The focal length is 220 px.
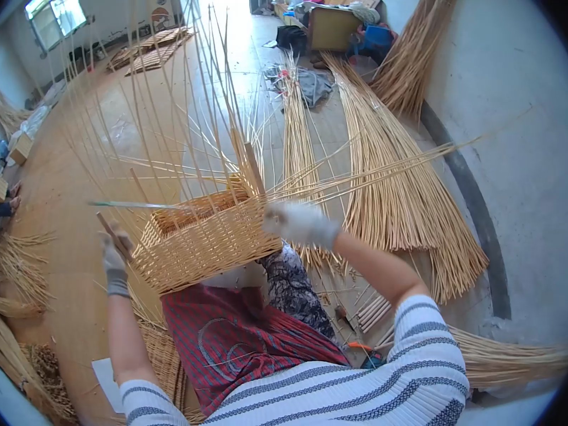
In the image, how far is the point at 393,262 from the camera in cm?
36.4

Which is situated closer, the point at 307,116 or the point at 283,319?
the point at 283,319

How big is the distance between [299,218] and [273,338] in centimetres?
33.4

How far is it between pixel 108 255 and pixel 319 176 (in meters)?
1.006

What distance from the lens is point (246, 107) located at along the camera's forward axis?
1337mm

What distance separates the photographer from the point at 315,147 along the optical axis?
1205 mm

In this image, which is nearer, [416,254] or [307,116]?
[416,254]

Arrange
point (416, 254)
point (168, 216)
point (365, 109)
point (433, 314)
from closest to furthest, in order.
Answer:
point (433, 314)
point (168, 216)
point (416, 254)
point (365, 109)

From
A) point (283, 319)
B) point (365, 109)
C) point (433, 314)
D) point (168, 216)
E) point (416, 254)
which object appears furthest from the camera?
point (365, 109)

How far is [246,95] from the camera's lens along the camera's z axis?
140.4 centimetres

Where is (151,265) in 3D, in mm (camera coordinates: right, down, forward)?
(-352, 142, 498)

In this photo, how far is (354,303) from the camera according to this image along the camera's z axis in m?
0.893

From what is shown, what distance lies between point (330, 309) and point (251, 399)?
71.3 centimetres

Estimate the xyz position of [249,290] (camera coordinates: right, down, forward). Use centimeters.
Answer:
(-14.6, 33.7, 90.5)

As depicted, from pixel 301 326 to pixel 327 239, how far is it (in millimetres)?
281

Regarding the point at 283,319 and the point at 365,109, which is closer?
the point at 283,319

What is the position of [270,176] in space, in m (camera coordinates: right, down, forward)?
(-0.069, -0.187, 1.112)

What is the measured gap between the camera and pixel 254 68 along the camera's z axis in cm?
156.9

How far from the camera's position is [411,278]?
0.343 m

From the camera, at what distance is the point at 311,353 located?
47.3 cm

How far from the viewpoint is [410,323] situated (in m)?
0.271

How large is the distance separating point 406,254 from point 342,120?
3.158 ft

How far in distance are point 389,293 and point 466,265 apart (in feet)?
3.200
